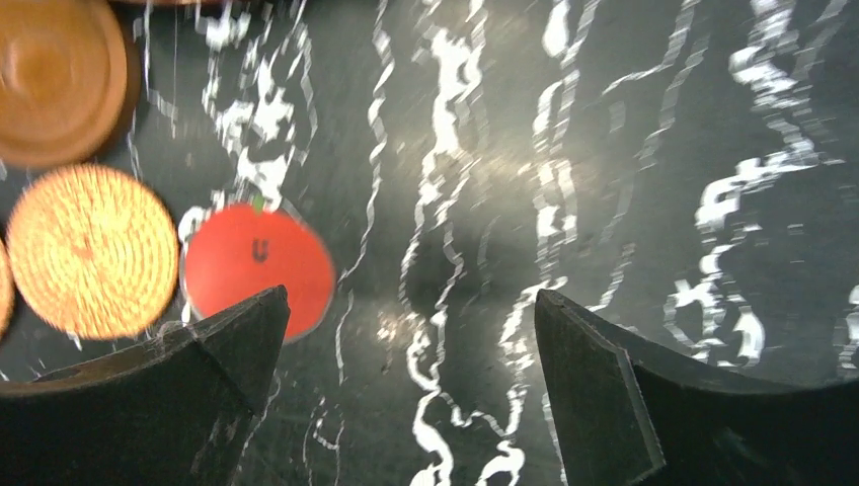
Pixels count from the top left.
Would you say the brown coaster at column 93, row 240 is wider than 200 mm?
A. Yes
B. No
B
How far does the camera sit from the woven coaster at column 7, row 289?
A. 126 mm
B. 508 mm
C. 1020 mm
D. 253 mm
D
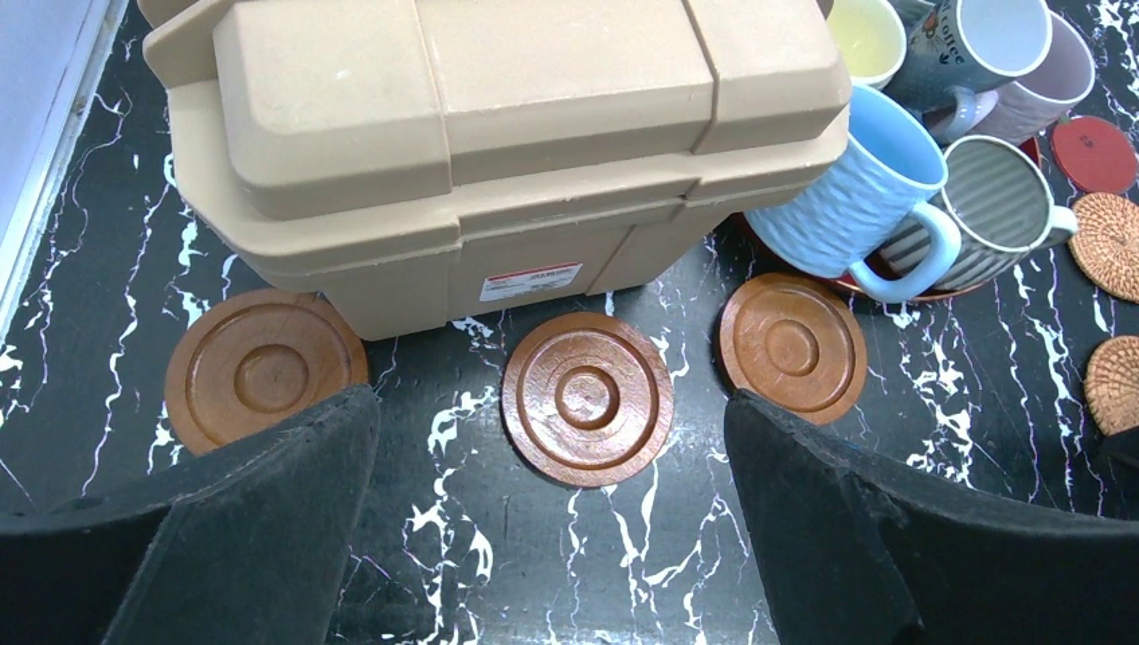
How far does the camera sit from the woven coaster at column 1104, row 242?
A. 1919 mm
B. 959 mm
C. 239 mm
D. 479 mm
D
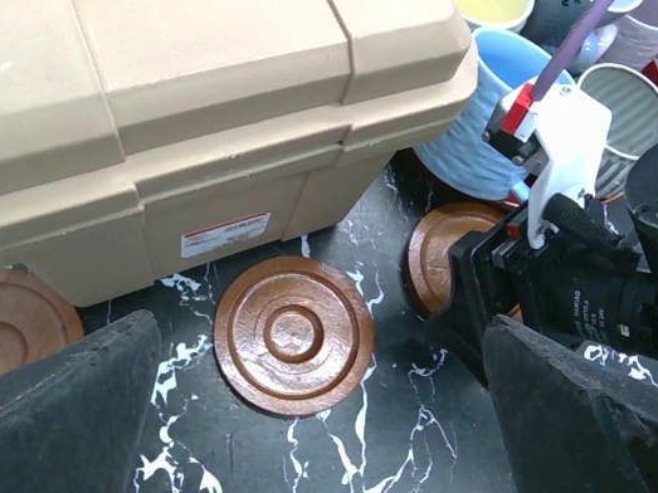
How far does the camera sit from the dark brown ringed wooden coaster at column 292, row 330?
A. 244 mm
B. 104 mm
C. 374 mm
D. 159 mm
C
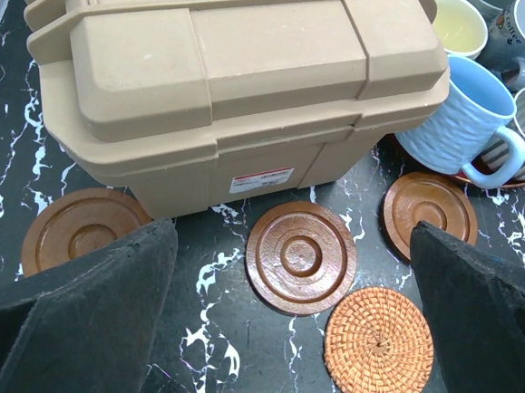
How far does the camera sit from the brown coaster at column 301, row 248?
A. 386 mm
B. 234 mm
A
